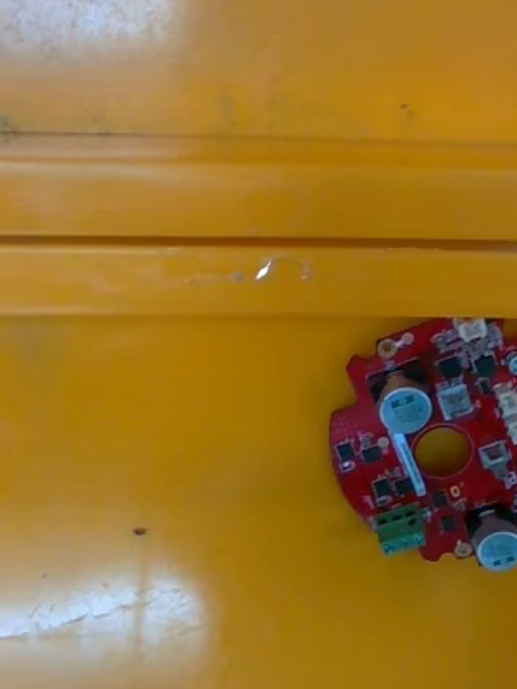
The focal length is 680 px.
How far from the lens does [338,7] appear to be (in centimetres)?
19.2

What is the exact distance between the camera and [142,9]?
19.0 cm

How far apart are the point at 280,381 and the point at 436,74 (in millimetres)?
102

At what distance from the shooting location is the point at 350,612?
24.9 cm

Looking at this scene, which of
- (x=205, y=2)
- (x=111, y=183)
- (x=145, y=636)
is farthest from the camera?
(x=145, y=636)

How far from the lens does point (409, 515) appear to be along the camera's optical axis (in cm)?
23.0

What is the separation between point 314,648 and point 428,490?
0.080 meters

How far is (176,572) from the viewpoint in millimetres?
239

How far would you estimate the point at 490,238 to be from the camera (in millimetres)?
147

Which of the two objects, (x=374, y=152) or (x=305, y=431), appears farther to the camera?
(x=305, y=431)

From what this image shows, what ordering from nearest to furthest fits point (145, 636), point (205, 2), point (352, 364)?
point (205, 2)
point (352, 364)
point (145, 636)

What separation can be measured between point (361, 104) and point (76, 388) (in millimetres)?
122

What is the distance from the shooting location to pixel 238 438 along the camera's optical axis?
0.740 ft

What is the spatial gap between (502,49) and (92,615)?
230mm

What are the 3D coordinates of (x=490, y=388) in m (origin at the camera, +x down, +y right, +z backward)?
(0.014, 0.075, -0.214)

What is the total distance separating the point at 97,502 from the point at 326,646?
106mm

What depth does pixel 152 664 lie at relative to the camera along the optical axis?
25.1cm

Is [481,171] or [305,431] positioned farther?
[305,431]

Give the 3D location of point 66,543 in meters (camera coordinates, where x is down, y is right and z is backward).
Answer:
(0.069, -0.067, -0.233)

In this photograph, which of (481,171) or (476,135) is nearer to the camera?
(481,171)

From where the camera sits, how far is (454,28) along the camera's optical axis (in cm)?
19.5

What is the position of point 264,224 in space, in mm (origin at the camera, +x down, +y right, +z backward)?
(-25, 1, -144)

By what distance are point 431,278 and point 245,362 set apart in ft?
0.274
